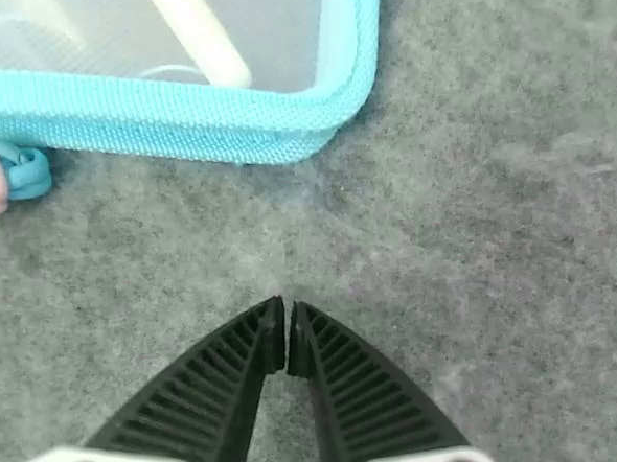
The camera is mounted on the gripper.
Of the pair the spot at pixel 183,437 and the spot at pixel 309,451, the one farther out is the spot at pixel 309,451.
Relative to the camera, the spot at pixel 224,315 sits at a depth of 5.4 in.
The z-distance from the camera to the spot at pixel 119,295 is 5.3 in.
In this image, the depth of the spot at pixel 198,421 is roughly 3.4 in.
